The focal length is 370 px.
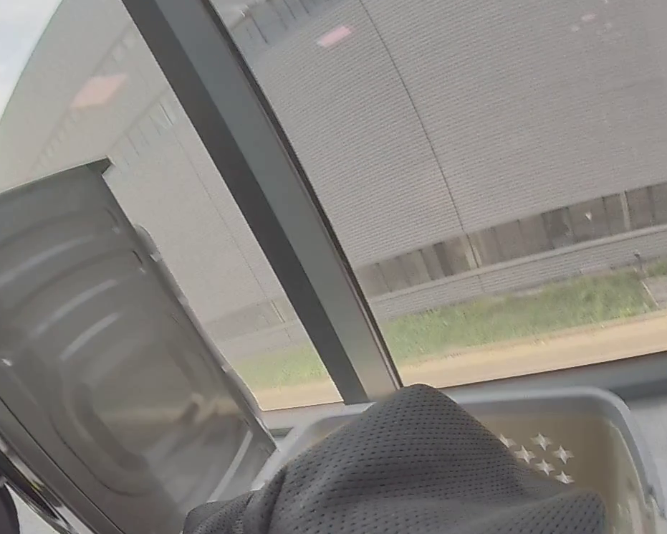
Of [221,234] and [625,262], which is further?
[221,234]

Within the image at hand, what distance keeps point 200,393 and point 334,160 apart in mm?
510

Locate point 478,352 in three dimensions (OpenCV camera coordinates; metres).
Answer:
(0.323, 0.176, 0.783)

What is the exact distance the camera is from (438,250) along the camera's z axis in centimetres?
73.6

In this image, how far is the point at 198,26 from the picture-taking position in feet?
2.11

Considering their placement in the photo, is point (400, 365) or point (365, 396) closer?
point (365, 396)

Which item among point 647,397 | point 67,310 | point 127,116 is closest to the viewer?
point 67,310

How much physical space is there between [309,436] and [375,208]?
0.48m

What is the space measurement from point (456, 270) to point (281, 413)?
0.68m

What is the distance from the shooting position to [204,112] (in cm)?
63.5

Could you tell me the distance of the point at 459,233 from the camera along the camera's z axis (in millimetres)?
708

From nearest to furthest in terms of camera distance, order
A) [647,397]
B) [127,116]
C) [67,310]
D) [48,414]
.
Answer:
[48,414], [67,310], [647,397], [127,116]

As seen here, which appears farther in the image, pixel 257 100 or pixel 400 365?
pixel 400 365

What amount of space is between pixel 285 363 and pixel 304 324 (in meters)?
0.30

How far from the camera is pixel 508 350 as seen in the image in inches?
29.65

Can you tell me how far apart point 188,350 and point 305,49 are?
0.59 metres

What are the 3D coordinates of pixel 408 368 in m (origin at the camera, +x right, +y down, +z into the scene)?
(0.184, 0.239, 0.868)

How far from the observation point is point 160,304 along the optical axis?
0.61m

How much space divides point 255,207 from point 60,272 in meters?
0.34

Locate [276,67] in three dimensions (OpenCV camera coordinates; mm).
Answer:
(-103, -391, 702)

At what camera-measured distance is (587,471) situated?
0.29m

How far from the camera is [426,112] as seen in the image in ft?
2.13

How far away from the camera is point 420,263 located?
760 mm
